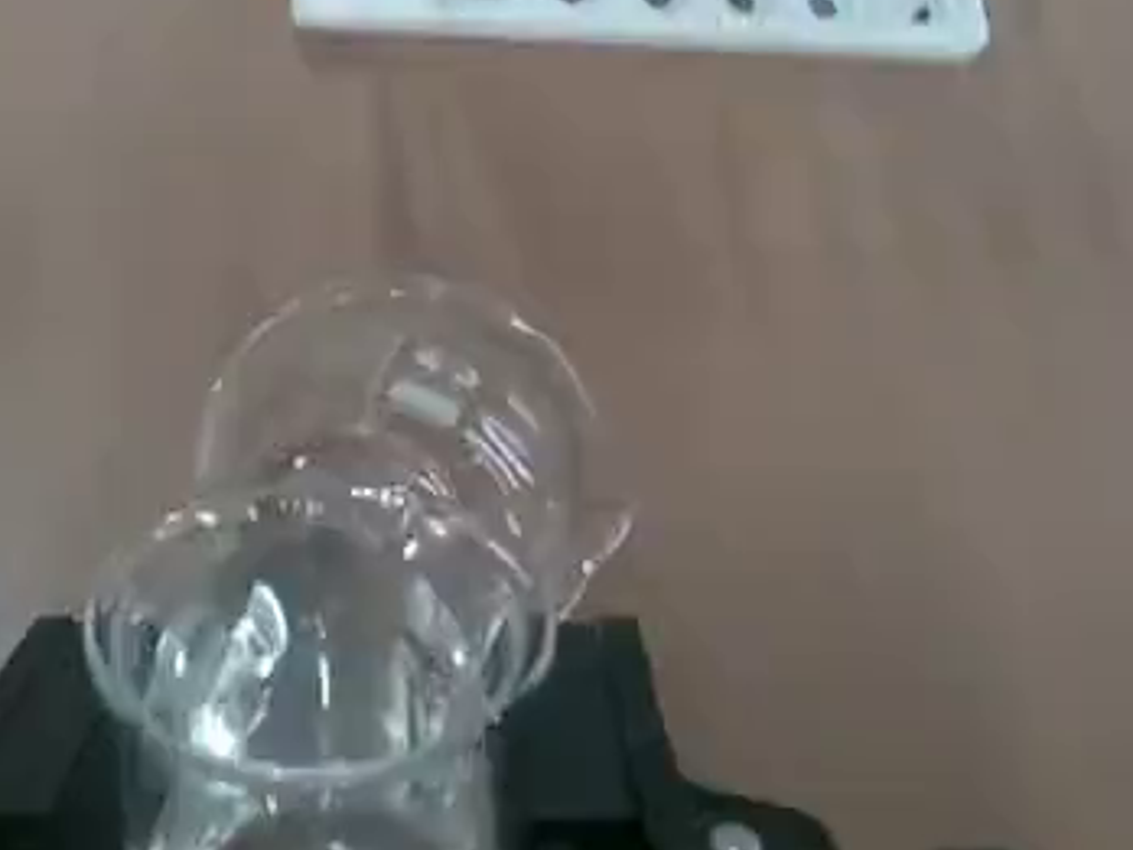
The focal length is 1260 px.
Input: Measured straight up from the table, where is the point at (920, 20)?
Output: approximately 0.0 cm
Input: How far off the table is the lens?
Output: approximately 32.5 cm
